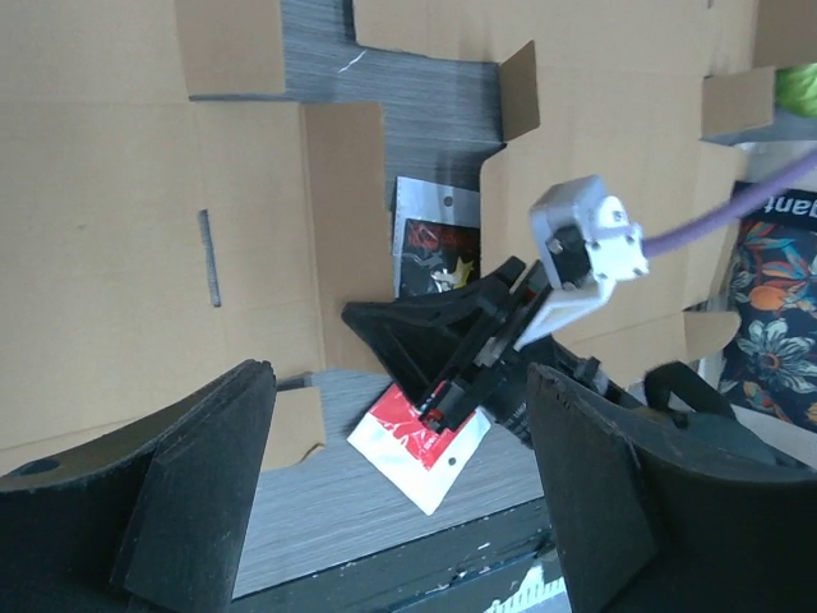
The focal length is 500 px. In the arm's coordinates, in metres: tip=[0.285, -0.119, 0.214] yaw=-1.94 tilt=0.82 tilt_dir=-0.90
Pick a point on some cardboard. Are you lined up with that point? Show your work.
Cardboard: pixel (617, 86)
Where the gripper would land, going straight down: (251, 286)
Offset right in the image: about 0.320 m
Offset up in the image: about 0.156 m
Image right, in the arm's axes = (cos(yaw), sin(yaw)) = (cos(-1.94), sin(-1.94)) = (-0.361, -0.933)
Image up, in the arm's axes = (-sin(yaw), cos(yaw)) = (0.933, -0.361)
Move = offset right * image right + offset up * image up = 0.320 * (-0.361, -0.933) + 0.156 * (0.933, -0.361) = (0.030, -0.355) m
New position = tip + move = (0.285, -0.119) + (0.030, -0.355) = (0.315, -0.474) m
Length of the move = sqrt(0.030^2 + (-0.355)^2) = 0.356 m
Lined up (within 0.02 m)? 0.356 >= 0.02, so no
